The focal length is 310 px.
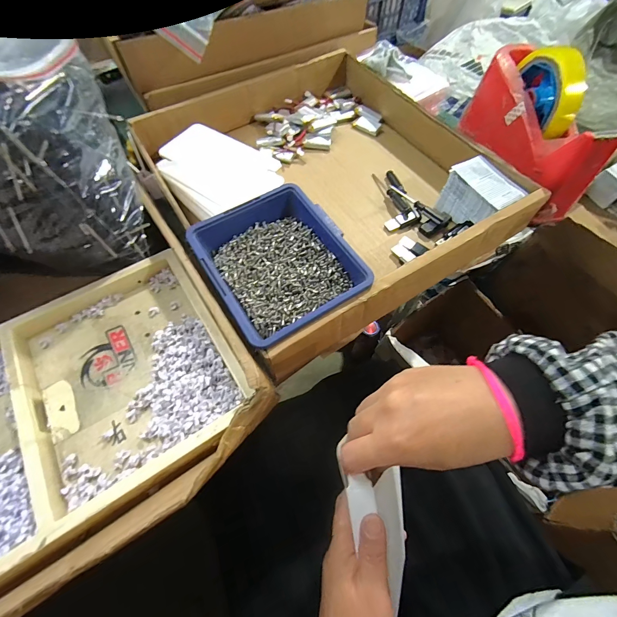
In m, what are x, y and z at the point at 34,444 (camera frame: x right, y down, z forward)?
(-0.209, 0.103, 0.237)

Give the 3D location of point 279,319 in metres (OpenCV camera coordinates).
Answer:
(-0.025, 0.009, 0.271)

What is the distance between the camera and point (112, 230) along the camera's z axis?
0.968 feet

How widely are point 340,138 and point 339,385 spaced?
2.674 ft

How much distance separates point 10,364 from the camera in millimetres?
265

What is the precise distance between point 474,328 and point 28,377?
1041mm

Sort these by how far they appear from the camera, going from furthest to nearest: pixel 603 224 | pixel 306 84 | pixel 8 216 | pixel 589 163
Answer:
pixel 603 224, pixel 306 84, pixel 589 163, pixel 8 216

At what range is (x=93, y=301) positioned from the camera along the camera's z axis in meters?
0.31

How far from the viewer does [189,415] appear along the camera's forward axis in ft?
0.85

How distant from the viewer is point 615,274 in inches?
19.28

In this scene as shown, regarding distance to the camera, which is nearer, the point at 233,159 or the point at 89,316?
the point at 89,316

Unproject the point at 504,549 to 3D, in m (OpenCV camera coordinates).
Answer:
(0.203, 0.249, 0.321)

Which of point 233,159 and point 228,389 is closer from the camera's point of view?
point 228,389

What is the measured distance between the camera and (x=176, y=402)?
26.2 centimetres

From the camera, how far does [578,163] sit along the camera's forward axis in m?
0.30

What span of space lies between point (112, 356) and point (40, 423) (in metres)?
0.07

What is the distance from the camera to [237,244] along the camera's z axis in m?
0.31

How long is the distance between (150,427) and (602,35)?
143.5 cm

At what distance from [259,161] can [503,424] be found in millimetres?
348

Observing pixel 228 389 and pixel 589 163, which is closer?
pixel 228 389

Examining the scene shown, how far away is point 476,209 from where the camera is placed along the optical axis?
0.35m

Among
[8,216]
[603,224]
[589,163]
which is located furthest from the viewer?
[603,224]

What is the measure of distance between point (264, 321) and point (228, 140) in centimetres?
26.0
